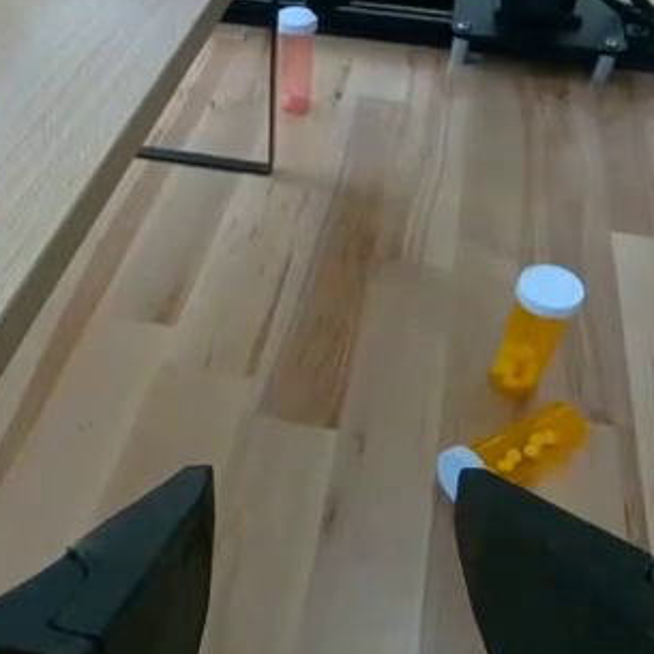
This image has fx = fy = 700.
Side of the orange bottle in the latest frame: right.
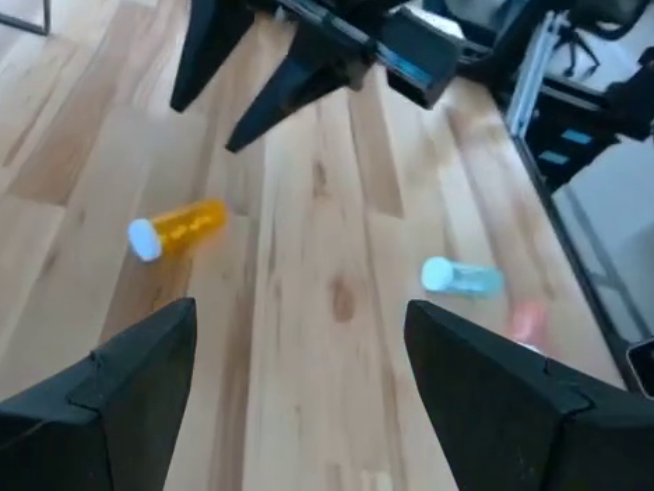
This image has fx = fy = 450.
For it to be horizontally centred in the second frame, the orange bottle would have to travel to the right.
